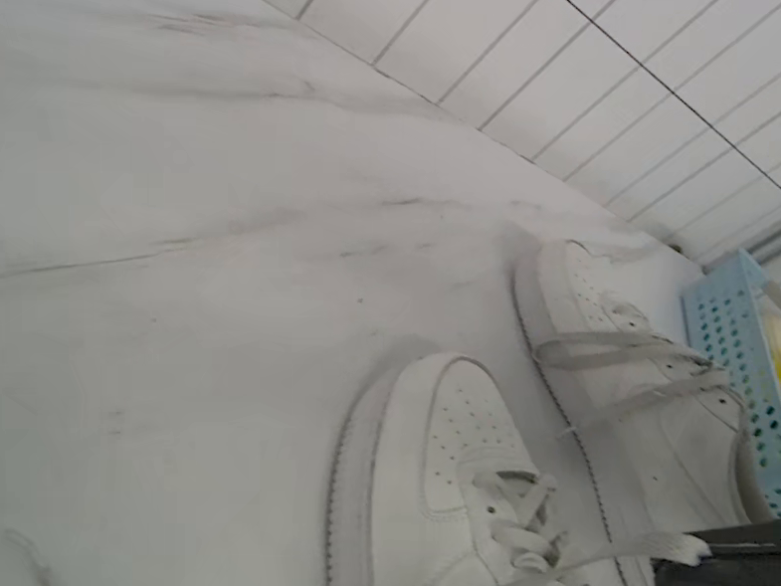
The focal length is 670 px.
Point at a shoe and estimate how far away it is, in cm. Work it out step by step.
Pixel: (649, 403)
Edges: (567, 418), (707, 359)
Apparent span = sqrt((707 - 567)^2 + (418 - 359)^2) = 152 px
Real span: about 10.0 cm
Depth = focal length * real span / apparent span = 670 * 10.0 / 152 = 44.1 cm
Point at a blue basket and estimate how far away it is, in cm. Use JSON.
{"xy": [721, 303], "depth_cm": 69.7}
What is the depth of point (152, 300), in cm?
31.1
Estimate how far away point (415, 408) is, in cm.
33.0
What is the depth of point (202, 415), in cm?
30.1
